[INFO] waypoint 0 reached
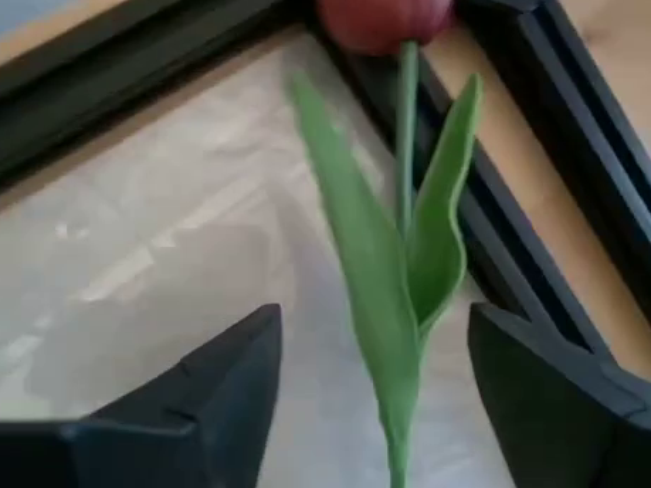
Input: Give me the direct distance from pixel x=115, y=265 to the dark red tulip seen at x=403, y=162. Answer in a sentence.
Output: It comes to 91 millimeters.
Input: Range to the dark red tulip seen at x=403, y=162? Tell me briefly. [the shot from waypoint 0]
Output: About 137 millimeters.
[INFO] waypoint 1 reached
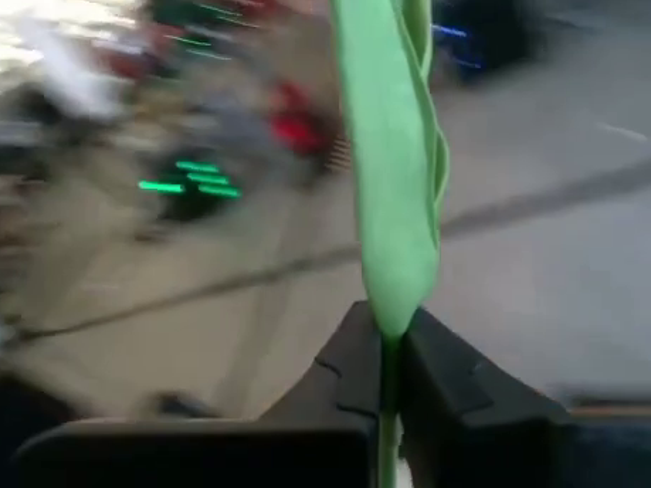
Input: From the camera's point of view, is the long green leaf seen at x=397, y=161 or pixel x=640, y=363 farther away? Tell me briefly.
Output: Pixel x=640, y=363.
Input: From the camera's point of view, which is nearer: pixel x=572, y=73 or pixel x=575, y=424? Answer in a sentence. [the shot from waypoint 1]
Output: It's pixel x=575, y=424.
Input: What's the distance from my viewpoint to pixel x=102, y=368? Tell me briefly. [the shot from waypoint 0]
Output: Somewhere near 136 millimeters.
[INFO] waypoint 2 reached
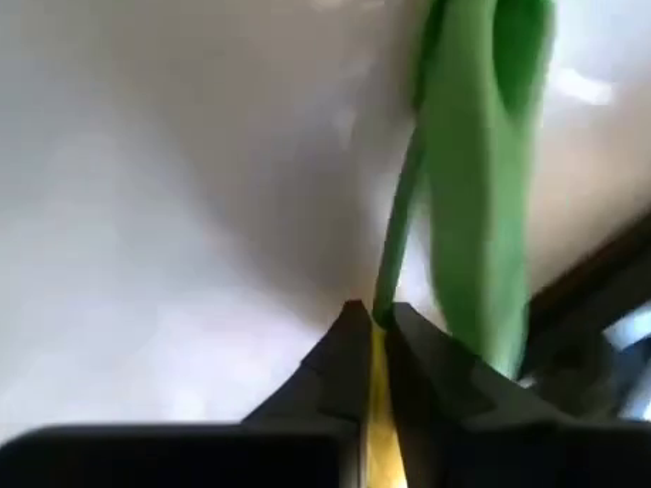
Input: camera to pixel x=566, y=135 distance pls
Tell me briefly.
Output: Around 105 millimeters.
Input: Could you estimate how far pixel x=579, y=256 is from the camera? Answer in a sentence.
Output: The camera is 136 millimeters from pixel x=579, y=256.
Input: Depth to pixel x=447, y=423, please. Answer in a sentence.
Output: That's 60 millimeters.
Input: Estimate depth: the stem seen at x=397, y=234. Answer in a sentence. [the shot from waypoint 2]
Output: The stem seen at x=397, y=234 sits about 100 millimeters away.
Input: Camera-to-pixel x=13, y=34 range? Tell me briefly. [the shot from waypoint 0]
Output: Close to 124 millimeters.
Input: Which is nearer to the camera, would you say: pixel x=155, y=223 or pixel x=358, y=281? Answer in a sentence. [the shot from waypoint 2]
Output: The closer one is pixel x=155, y=223.
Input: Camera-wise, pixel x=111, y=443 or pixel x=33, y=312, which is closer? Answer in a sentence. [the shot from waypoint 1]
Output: Pixel x=111, y=443 sits closer.
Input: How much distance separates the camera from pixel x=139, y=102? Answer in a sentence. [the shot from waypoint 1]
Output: Pixel x=139, y=102 sits about 3344 millimeters away.
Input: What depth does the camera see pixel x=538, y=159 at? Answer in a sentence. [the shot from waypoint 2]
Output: That's 107 millimeters.
